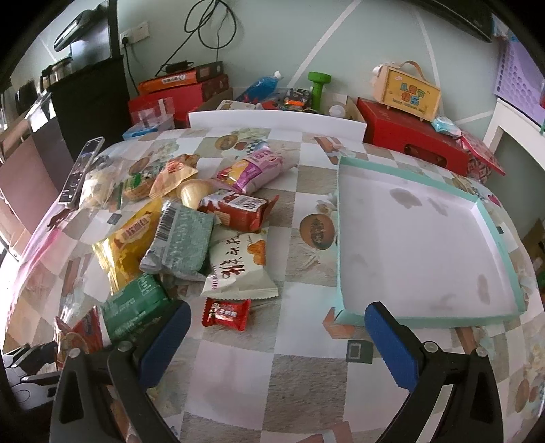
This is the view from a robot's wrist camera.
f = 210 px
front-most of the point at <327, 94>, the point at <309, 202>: point at <309, 202>
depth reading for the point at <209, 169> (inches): 11.9
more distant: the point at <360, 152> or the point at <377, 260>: point at <360, 152>
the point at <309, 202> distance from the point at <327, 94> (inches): 21.9
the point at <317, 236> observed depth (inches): 8.9
